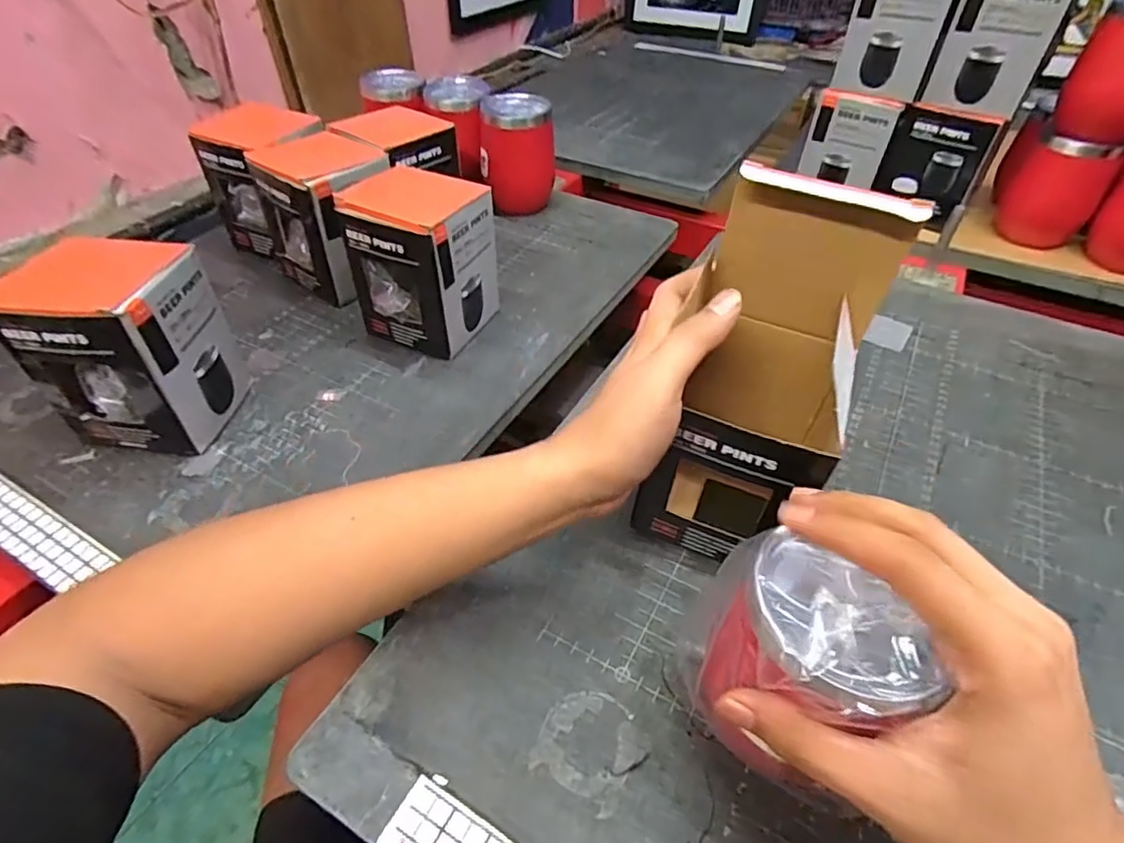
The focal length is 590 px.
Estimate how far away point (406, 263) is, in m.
0.465
